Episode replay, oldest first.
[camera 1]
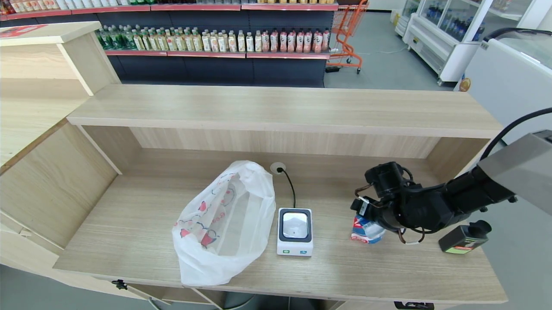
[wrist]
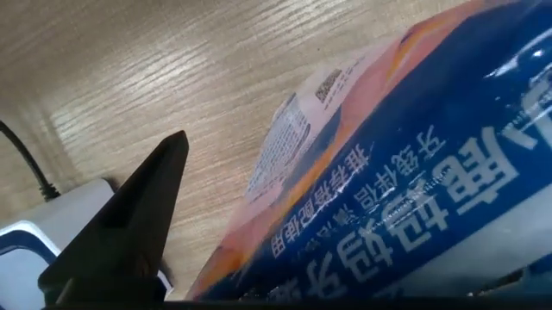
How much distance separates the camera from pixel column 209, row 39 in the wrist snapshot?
Roughly 18.1 cm.
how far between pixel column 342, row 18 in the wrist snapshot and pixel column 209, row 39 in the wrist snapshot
Roughly 8.2 cm.
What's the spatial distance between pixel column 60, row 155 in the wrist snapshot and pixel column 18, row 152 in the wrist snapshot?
Roughly 3.7 cm.
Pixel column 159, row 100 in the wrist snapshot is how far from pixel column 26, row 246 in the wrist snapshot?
Roughly 11.6 cm.
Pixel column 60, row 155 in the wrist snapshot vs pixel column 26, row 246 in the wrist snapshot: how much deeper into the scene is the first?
Roughly 5.9 cm.
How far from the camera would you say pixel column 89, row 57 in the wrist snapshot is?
Roughly 19.8 cm.
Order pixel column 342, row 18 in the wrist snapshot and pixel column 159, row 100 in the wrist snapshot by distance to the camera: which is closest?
Pixel column 342, row 18 in the wrist snapshot.
